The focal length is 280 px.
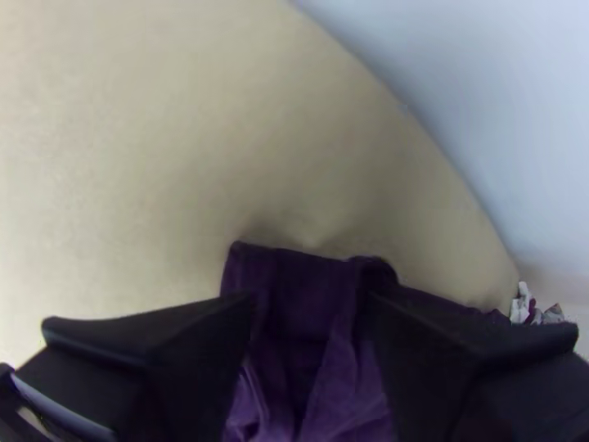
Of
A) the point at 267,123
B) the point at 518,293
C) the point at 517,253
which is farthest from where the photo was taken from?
the point at 517,253

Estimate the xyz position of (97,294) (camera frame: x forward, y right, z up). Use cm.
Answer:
(10.0, -8.8, -3.2)

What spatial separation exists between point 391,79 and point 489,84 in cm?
13.4

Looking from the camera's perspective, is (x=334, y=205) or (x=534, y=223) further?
(x=534, y=223)

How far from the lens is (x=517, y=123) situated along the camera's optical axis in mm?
293

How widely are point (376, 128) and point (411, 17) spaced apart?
162 millimetres

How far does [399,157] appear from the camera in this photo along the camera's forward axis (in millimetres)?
223

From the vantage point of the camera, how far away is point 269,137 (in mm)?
152

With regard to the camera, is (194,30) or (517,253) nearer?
(194,30)

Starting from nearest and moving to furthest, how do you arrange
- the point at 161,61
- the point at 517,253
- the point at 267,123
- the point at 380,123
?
the point at 161,61 < the point at 267,123 < the point at 380,123 < the point at 517,253

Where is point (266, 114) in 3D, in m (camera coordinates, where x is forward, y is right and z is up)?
(0.151, -0.016, 0.060)

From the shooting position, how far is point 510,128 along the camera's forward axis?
12.16 inches

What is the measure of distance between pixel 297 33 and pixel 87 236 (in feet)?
0.575

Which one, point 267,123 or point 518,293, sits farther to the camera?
point 518,293

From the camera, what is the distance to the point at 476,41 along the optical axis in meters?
0.216

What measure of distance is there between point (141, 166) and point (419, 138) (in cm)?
23.7

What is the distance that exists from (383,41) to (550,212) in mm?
532

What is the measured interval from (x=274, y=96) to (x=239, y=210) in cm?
7.0

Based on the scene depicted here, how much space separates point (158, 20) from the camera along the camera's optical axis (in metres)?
0.111

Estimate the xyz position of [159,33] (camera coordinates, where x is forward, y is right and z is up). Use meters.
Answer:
(0.113, -0.073, 0.100)

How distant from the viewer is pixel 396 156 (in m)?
0.220

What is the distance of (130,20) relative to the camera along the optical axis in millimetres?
102

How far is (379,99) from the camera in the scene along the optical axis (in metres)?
0.210
